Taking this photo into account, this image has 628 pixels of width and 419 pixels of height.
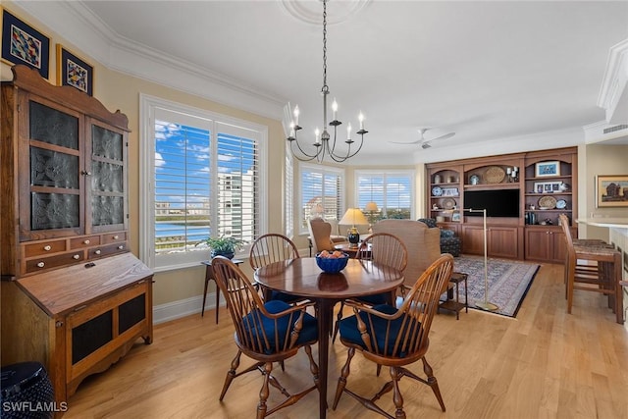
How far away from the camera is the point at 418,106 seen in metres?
4.32

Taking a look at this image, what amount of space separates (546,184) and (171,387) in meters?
7.71

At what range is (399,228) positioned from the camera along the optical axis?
3160mm

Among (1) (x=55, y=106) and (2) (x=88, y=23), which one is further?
(2) (x=88, y=23)

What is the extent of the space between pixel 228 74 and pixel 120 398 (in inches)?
124

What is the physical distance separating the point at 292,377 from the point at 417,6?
2968 mm

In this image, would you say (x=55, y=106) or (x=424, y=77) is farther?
(x=424, y=77)

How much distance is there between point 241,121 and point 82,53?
1.62 meters

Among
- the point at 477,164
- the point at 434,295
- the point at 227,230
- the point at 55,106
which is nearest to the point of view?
the point at 434,295

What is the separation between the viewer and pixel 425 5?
7.01 ft

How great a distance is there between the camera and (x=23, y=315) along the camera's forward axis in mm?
1640

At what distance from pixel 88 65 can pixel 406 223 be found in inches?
132

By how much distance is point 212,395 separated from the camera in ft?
6.17

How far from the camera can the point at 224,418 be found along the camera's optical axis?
168cm

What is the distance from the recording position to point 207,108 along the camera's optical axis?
3307 mm

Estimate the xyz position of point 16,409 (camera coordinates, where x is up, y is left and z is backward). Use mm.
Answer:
(-934, 1390, -1310)

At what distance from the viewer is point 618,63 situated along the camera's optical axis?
9.61 ft

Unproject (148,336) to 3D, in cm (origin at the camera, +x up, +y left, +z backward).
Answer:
(-113, 148, -251)

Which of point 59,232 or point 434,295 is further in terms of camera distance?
point 59,232

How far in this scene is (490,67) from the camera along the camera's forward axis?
3.11 meters

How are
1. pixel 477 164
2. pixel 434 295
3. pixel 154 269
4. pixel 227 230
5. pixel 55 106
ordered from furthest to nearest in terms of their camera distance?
1. pixel 477 164
2. pixel 227 230
3. pixel 154 269
4. pixel 55 106
5. pixel 434 295

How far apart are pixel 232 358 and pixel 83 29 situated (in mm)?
3005

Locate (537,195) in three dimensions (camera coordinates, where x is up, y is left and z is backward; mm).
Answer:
(311, -5056, -6355)
